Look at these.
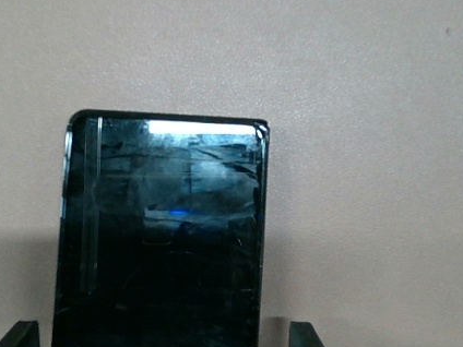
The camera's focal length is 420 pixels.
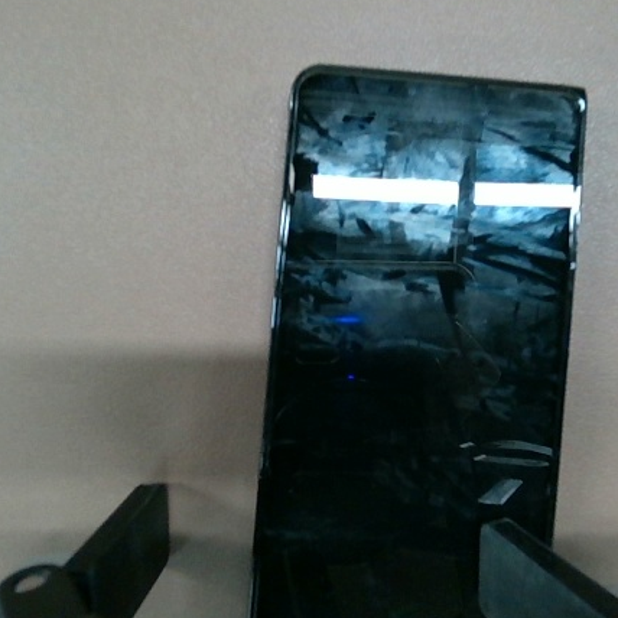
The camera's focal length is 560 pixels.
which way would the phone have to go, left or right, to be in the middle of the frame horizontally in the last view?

left

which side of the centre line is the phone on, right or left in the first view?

left

